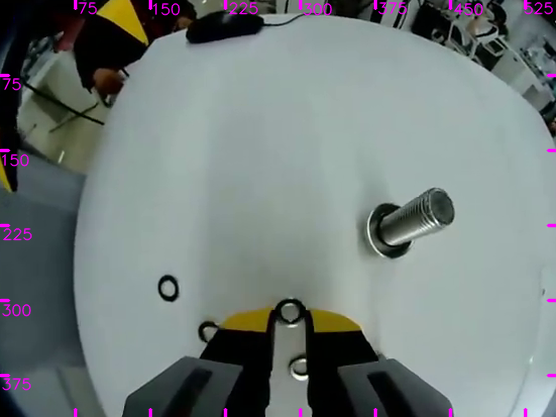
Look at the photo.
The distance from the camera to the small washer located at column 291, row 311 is 0.120 meters.
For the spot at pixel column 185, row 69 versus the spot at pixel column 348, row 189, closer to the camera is the spot at pixel column 348, row 189.
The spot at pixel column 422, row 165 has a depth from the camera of 0.151 meters.
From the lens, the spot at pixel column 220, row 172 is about 0.152 meters away.
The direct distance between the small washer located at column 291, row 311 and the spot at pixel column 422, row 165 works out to 0.155 meters.
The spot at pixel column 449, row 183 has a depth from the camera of 0.146 meters.
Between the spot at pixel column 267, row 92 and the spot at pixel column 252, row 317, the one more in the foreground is the spot at pixel column 252, row 317.
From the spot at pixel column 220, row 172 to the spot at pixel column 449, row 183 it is 0.195 meters.
